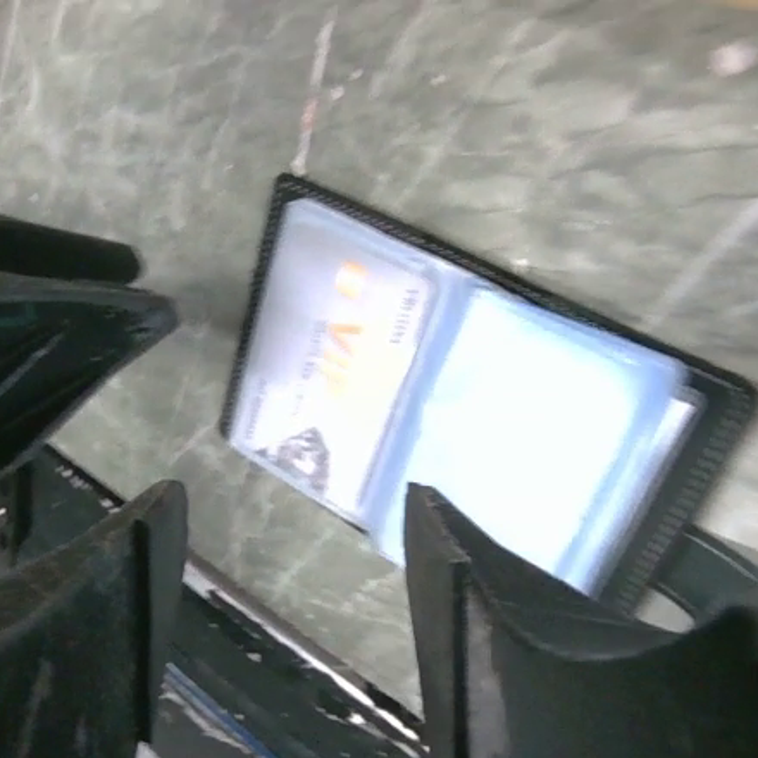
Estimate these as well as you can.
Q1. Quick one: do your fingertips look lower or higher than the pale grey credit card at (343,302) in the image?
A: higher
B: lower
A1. B

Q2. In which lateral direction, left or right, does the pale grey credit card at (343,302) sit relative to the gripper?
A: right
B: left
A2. A

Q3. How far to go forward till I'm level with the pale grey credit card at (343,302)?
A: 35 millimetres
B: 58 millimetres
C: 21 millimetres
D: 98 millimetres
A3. D

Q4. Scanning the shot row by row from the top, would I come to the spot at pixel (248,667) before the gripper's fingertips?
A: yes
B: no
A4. B

